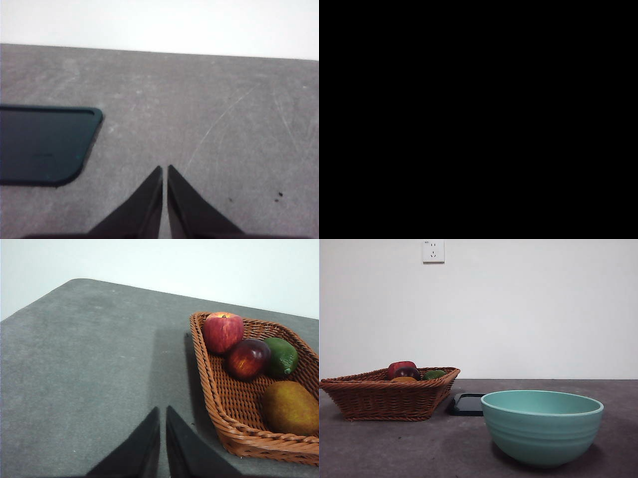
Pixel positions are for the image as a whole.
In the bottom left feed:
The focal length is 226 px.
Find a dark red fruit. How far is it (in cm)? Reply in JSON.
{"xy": [248, 357], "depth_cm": 32.1}
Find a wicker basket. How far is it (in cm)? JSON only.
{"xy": [214, 388], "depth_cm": 23.6}
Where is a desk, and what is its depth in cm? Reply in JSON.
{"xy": [89, 363], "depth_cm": 34.1}
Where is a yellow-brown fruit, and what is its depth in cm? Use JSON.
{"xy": [290, 406], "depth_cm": 24.5}
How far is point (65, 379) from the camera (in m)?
0.30
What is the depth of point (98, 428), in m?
0.25
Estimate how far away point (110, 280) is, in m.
0.70
